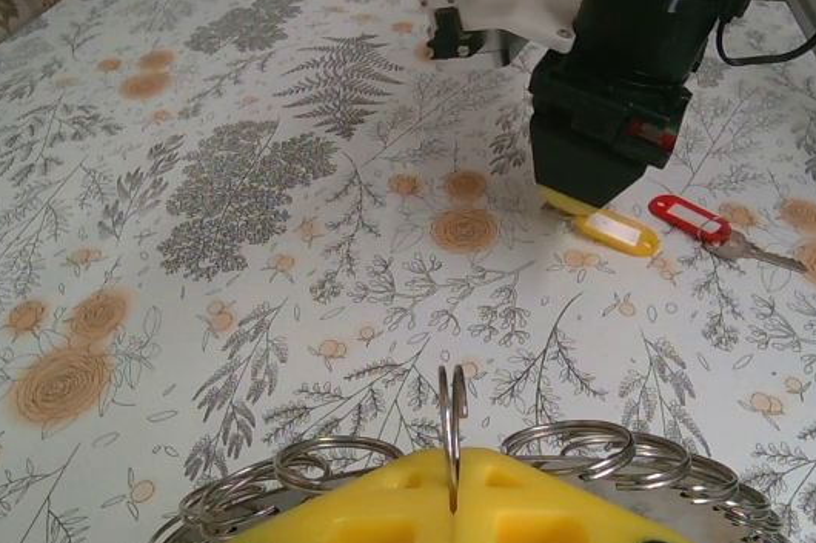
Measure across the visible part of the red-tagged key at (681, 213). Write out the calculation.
Physical size ≈ 4.6 cm
Endpoints: (655, 200), (728, 237)
Apparent size = √((728 - 655)² + (237 - 200)²) = 82 px
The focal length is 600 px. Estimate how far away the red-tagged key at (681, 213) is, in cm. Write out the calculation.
Depth = focal length · physical size / apparent size = 600 · 4.6 / 82 = 33.7 cm
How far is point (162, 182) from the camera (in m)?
0.39
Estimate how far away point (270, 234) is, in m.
0.35
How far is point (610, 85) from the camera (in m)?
0.26
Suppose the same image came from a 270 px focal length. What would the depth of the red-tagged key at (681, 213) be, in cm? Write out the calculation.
Depth = focal length · physical size / apparent size = 270 · 4.6 / 82 = 15.1 cm
